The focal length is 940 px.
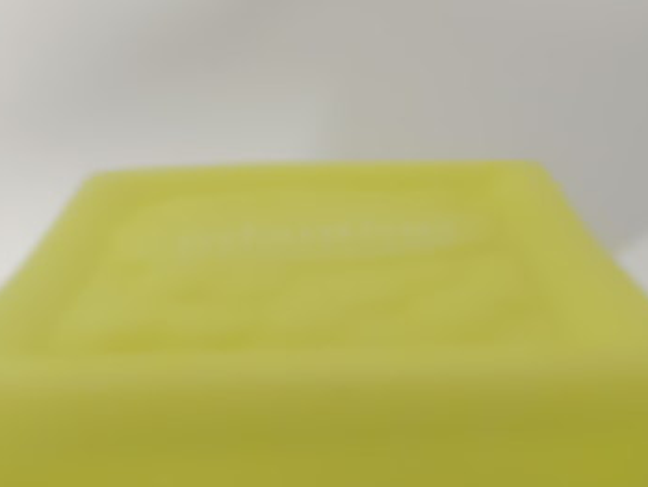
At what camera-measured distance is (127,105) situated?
16.4 centimetres

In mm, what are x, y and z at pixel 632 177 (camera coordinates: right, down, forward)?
(55, -12, 167)

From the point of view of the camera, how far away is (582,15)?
15.8 cm

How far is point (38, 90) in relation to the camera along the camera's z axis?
163 mm

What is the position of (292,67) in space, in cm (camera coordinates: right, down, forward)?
(-0.5, -3.0, 16.2)

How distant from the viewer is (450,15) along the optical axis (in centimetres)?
15.9

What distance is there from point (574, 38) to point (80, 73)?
0.09 meters

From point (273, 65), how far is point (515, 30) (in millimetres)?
42

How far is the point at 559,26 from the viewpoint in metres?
0.16

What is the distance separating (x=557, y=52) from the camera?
0.526 ft

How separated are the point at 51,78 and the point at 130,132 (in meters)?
0.02

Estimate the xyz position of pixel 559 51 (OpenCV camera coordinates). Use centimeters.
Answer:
(4.0, -3.3, 16.0)

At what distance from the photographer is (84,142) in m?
0.17

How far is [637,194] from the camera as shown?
0.17 metres

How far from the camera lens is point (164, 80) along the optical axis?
163 millimetres

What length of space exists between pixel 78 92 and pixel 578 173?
3.51 inches
